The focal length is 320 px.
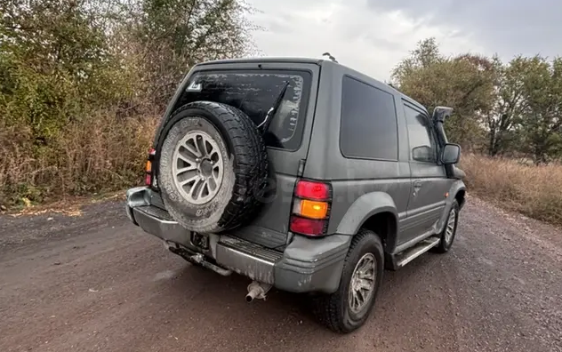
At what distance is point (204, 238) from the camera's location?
82.4 inches

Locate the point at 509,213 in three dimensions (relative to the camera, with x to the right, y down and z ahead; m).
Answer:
(5.15, 0.86, 7.09)

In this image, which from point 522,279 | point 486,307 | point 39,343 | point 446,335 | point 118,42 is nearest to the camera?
point 39,343

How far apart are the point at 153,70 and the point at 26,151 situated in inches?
190

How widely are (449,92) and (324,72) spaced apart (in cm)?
1925

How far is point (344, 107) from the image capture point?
6.92 ft

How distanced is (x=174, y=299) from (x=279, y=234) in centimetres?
119

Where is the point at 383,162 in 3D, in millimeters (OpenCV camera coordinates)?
(779, -102, 2413)

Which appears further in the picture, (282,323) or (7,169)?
(7,169)

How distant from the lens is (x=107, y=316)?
2.27 metres

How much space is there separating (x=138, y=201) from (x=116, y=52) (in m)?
5.49

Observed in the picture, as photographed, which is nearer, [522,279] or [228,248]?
[228,248]

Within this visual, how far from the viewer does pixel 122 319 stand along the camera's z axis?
2246 mm

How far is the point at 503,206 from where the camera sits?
7646 mm

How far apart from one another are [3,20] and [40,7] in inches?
23.6

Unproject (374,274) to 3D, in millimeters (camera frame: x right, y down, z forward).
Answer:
(734, 769, 2463)

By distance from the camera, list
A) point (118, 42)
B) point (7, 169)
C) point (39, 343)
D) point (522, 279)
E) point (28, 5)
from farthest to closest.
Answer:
point (118, 42), point (28, 5), point (7, 169), point (522, 279), point (39, 343)

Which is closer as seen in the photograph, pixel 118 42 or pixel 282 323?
pixel 282 323

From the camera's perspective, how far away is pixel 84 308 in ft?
7.70

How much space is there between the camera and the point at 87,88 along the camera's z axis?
232 inches

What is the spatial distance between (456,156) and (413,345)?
2.04 m

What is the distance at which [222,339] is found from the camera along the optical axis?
212 centimetres

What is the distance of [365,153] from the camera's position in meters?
2.24
